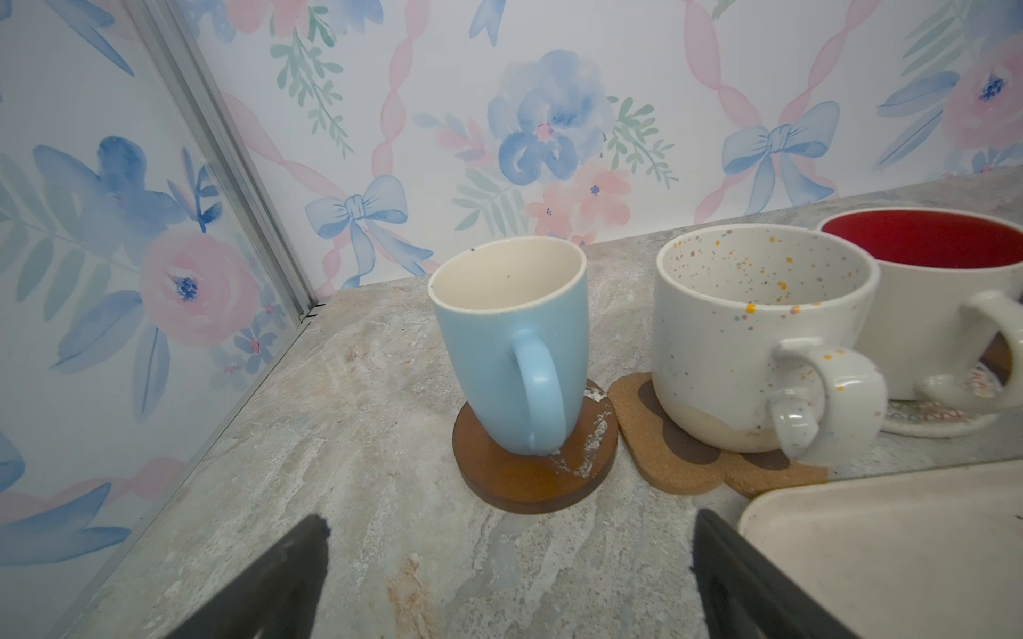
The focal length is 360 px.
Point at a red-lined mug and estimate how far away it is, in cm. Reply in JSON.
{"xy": [922, 320], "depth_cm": 17.9}
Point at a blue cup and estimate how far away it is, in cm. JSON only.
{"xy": [509, 289], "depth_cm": 23.1}
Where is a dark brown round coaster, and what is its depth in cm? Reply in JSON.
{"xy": [527, 484], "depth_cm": 20.4}
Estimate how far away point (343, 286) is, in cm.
55.7
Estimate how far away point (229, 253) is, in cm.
44.8
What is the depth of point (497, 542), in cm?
19.2
